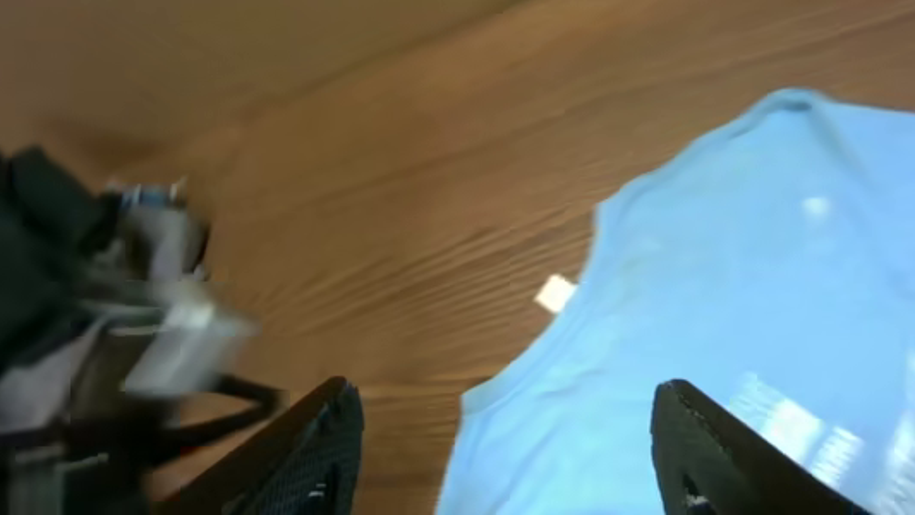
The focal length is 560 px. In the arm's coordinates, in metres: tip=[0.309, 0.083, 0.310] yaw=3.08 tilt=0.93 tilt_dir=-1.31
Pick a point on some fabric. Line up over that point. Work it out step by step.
Fabric: at (821, 277)
Spot straight below the gripper: (696, 447)
Error right in the image: about 0.094 m
Error up in the image: about 0.106 m
Image right, in the arm's axes = (cos(yaw), sin(yaw)) = (cos(3.08), sin(3.08)) = (-0.998, 0.062)
Image up, in the arm's axes = (-sin(yaw), cos(yaw)) = (-0.062, -0.998)
Move = error right * image right + error up * image up = 0.094 * (-0.998, 0.062) + 0.106 * (-0.062, -0.998) = (-0.100, -0.100) m
New position = tip + move = (0.309, 0.083) + (-0.100, -0.100) = (0.209, -0.017) m
Distance to move = sqrt((-0.100)^2 + (-0.100)^2) = 0.141 m
Lined up already (within 0.02 m)? 0.141 >= 0.02, so no
